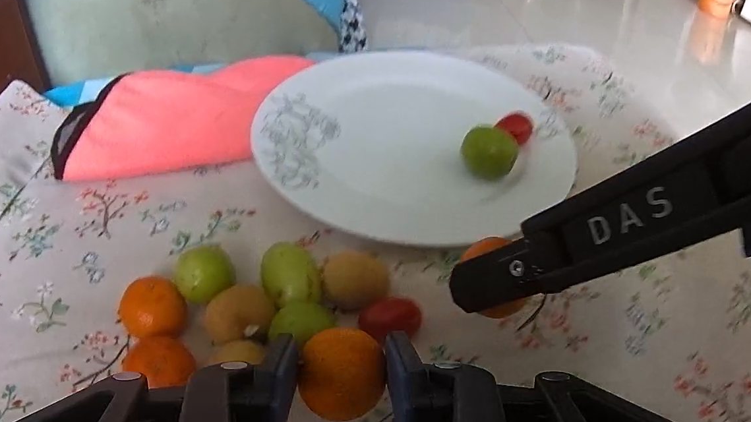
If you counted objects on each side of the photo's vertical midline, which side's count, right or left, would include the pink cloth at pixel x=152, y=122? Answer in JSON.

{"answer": "left"}

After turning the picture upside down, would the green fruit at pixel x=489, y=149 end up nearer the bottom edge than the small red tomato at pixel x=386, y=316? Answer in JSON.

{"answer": "yes"}

